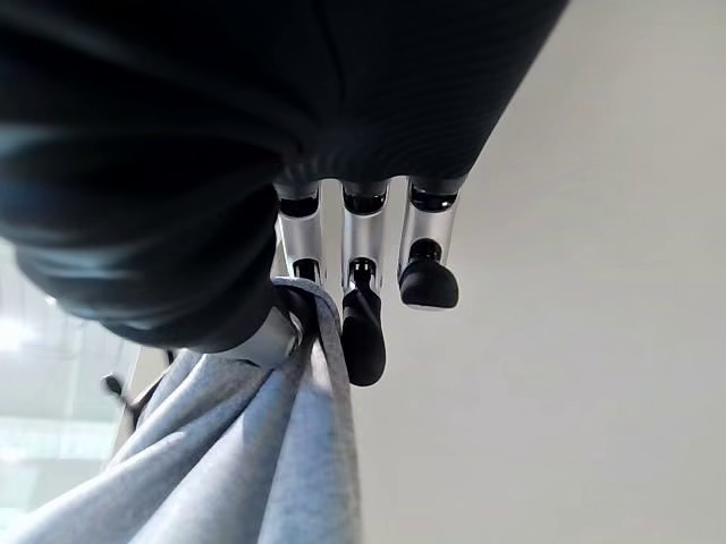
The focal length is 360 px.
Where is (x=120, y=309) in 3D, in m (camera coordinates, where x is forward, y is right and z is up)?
(0.064, -0.040, -0.004)

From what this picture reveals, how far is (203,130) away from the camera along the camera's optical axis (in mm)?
52

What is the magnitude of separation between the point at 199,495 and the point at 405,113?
0.297ft

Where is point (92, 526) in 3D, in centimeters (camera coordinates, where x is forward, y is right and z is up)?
(8.0, -5.7, -5.3)

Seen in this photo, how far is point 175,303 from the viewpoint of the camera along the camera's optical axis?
0.064 metres

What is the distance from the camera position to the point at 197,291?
65 mm

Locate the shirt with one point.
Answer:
(284,452)

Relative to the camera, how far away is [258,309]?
8.1 centimetres

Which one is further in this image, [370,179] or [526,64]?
[370,179]

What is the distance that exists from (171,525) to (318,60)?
9.3 centimetres

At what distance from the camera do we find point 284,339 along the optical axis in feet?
0.335

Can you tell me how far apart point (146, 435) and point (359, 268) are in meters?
0.092

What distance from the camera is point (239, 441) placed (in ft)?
0.287

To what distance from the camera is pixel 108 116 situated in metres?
0.045

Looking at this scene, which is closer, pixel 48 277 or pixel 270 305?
pixel 48 277

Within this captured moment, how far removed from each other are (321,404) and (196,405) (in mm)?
37

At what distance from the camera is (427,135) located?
76 mm

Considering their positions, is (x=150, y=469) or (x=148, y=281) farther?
(x=150, y=469)
